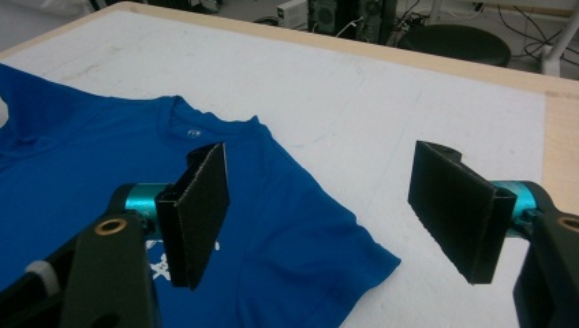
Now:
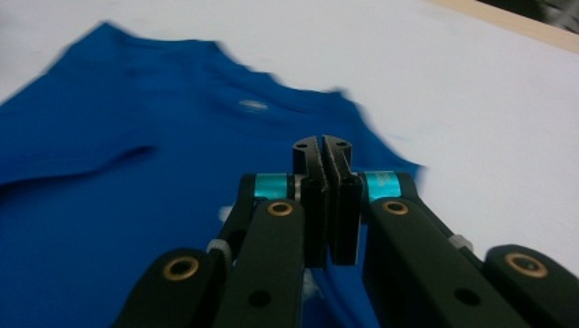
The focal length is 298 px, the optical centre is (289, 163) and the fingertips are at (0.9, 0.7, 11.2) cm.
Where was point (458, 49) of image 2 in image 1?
[360, 83]
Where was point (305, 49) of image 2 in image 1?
[242, 95]
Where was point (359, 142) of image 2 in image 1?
[261, 151]
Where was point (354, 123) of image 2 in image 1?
[260, 138]
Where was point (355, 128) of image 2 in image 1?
[260, 142]
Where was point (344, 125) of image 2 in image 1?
[253, 140]
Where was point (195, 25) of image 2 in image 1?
[170, 87]
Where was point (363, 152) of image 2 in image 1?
[264, 158]
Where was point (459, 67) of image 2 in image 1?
[357, 95]
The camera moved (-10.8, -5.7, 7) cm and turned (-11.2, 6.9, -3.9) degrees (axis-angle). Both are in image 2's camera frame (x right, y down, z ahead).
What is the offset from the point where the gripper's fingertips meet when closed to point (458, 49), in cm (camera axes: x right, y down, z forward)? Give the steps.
Match in image 1: (360, 83)
Lens distortion: small
Without the rotation = (360, 83) rotated by (11.2, -6.9, 3.9) degrees = (334, 23)
Shift in x = 334 - 458 = -124 px
Pixels from centre = 334 - 289 = 45 px
Depth = (focal length × move right - pixels from centre × move ahead) / shift = (298 × (-10.8) - 45 × 7) / (-124) = (-3218.4 - 315) / (-124) = -3533.4 / (-124) = 28.5 cm
Right of the camera ≈ 16.3 cm
Down from the camera ≈ -11.0 cm
Offset = (right, down, depth) - fingertips = (16.3, -11.0, 28.5) - (0.9, 0.7, 11.2) = (15.4, -11.7, 17.3) cm
Would the fingertips close on that exact spot? no
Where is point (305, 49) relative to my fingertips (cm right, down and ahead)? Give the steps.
Match in image 1: (242, 95)
Lens distortion: small
Without the rotation = (242, 95) rotated by (11.2, -6.9, 3.9) degrees = (207, 22)
Shift in x = 207 - 305 = -98 px
Pixels from centre = 207 - 289 = -82 px
Depth = (focal length × move right - pixels from centre × move ahead) / shift = (298 × (-10.8) - (-82) × 7) / (-98) = (-3218.4 - (-574)) / (-98) = -2644.4 / (-98) = 27.0 cm
Right of the camera = (x - centre x) × depth / focal length = (305 - 289) × 27.0 / 298 = 1.4 cm
Down from the camera = (y - centre y) × depth / focal length = (49 - 163) × 27.0 / 298 = -10.3 cm
Offset = (right, down, depth) - fingertips = (1.4, -10.3, 27.0) - (0.9, 0.7, 11.2) = (0.5, -11.0, 15.8) cm
Would the fingertips close on that exact spot? no
